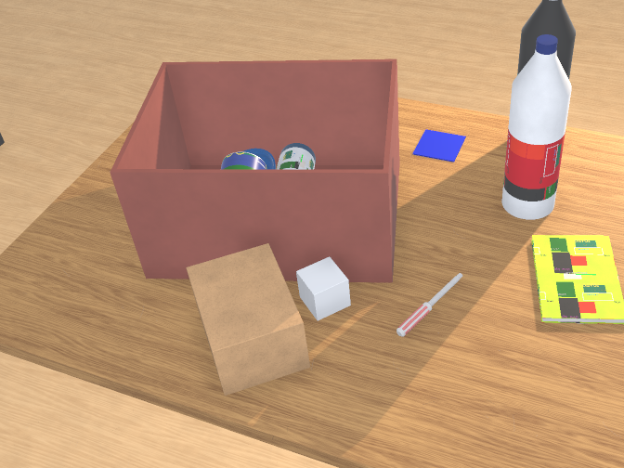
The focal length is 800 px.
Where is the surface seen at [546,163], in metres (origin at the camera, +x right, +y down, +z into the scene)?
(0.369, -0.110, 1.245)

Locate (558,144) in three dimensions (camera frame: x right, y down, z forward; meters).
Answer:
(0.383, -0.139, 1.230)

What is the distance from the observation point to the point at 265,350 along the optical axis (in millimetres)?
1087

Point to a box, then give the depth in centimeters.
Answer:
(249, 318), 109.1 centimeters

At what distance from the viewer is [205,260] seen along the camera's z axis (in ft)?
4.144

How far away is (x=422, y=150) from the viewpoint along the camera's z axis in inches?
58.42

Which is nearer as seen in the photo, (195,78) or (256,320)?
(256,320)

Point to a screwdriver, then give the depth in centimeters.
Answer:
[424, 308], 118.3 centimeters

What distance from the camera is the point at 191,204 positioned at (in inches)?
46.64

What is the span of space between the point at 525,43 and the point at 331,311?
55.0cm

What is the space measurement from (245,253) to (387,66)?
40.1cm

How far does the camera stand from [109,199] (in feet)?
4.820

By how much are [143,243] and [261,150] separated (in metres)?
0.266

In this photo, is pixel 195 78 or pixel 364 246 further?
pixel 195 78

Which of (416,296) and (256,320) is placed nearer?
(256,320)

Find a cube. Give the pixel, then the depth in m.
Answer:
(323,288), 1.174 m

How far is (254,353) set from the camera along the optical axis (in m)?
1.084

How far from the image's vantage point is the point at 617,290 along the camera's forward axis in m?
1.178

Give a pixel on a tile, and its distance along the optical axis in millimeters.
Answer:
(439,145), 1491 millimeters

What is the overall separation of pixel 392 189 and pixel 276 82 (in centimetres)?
30.7

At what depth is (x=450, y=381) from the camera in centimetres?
110.2
